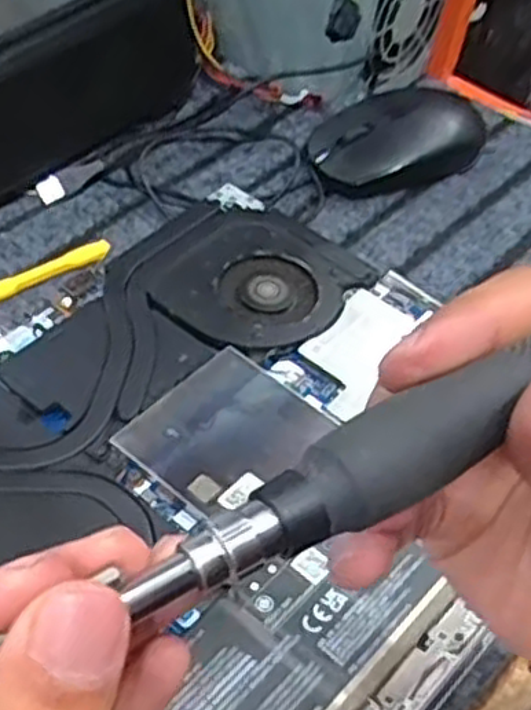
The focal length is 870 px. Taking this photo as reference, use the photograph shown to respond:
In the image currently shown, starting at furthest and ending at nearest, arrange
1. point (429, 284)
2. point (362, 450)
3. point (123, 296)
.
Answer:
point (429, 284), point (123, 296), point (362, 450)

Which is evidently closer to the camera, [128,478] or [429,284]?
[128,478]

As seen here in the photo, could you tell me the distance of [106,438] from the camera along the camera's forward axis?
368mm

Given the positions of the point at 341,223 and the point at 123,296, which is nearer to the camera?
the point at 123,296

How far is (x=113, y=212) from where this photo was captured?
19.84 inches

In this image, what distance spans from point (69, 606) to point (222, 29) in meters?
0.533

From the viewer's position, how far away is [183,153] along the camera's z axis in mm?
542

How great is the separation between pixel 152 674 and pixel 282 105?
483 mm

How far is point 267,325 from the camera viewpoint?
42.2 cm

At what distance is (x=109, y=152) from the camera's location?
51.9 centimetres

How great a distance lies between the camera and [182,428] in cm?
37.5

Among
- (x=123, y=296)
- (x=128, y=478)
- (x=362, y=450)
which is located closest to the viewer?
(x=362, y=450)

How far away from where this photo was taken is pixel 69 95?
0.572 meters

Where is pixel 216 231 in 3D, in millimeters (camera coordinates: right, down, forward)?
(-26, -63, 465)

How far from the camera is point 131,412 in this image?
378mm

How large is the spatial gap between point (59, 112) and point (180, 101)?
3.09 inches

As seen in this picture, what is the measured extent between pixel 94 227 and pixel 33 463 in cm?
18.2

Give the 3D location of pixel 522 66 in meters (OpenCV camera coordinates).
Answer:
(0.243, -0.271, 0.911)

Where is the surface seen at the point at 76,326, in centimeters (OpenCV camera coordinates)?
(-9.0, -1.3, 41.0)

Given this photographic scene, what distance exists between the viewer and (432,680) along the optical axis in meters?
0.320

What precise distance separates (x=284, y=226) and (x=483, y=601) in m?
0.260

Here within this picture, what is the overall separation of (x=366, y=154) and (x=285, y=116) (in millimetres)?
82

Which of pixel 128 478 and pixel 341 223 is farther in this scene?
pixel 341 223
